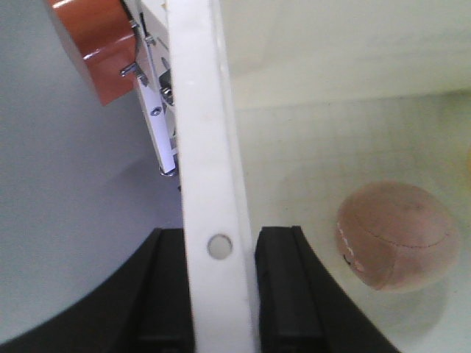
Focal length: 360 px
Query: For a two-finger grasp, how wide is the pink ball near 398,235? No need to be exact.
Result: 8 centimetres
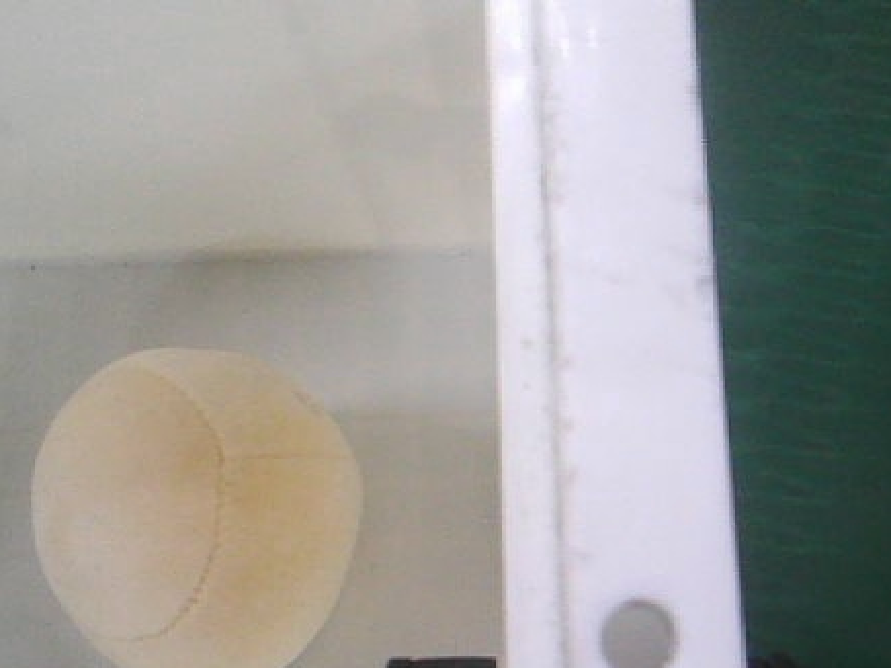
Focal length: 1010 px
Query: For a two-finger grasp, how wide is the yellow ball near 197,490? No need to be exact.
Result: 8 centimetres
